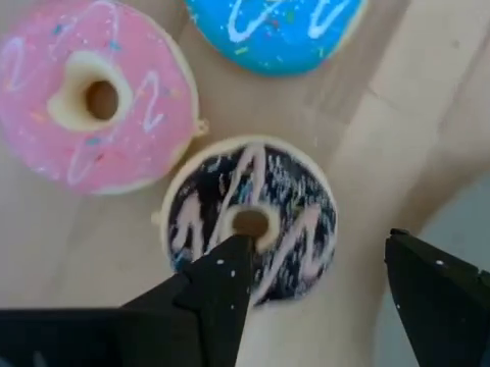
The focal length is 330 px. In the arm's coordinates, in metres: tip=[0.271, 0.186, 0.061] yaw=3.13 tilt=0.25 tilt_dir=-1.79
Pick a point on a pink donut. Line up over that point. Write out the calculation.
Pink donut: at (85, 42)
Spot straight below the gripper: (305, 215)
Error right in the image ≈ -0.089 m
Error up in the image ≈ 0.071 m
Image right, in the arm's axes = (cos(yaw), sin(yaw)) = (cos(3.13), sin(3.13)) = (-1.000, 0.012)
Image up, in the arm's axes = (-sin(yaw), cos(yaw)) = (-0.012, -1.000)
Move = error right × image right + error up × image up = -0.089 × (-1.000, 0.012) + 0.071 × (-0.012, -1.000) = (0.088, -0.072) m
Goal = tip + move = (0.271, 0.186) + (0.088, -0.072) = (0.359, 0.114) m
Length of the move = √(0.088² + (-0.072)²) = 0.114 m
Lined up before moving (within 0.02 m)? 0.114 ≥ 0.02, so no
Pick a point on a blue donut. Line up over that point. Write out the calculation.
Blue donut: at (278, 36)
Spot straight below the gripper: (305, 215)
Error right in the image ≈ -0.013 m
Error up in the image ≈ 0.076 m
Image right, in the arm's axes = (cos(yaw), sin(yaw)) = (cos(3.13), sin(3.13)) = (-1.000, 0.012)
Image up, in the arm's axes = (-sin(yaw), cos(yaw)) = (-0.012, -1.000)
Move = error right × image right + error up × image up = -0.013 × (-1.000, 0.012) + 0.076 × (-0.012, -1.000) = (0.012, -0.076) m
Goal = tip + move = (0.271, 0.186) + (0.012, -0.076) = (0.283, 0.110) m
Length of the move = √(0.012² + (-0.076)²) = 0.077 m
Lined up before moving (within 0.02 m)? 0.077 ≥ 0.02, so no
